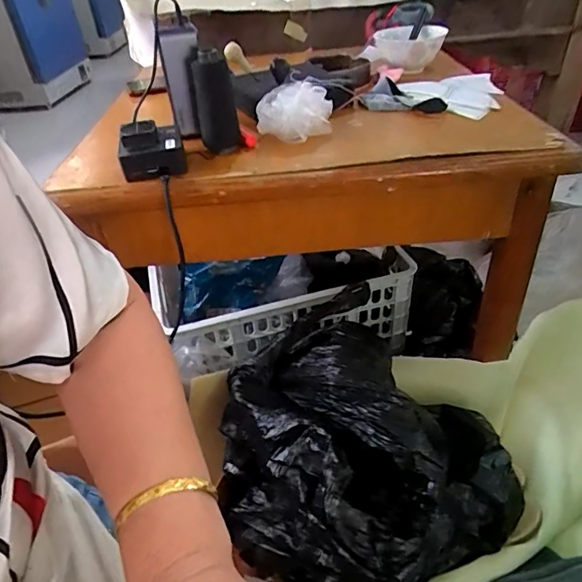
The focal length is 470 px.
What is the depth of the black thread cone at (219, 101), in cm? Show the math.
Edge pixels: (205, 48), (223, 152)
Actual size ≈ 12.6 cm
Apparent size = √((223 − 205)² + (152 − 48)²) = 106 px
Distance = focal length × actual size / apparent size = 470 × 12.6 / 106 = 55.9 cm
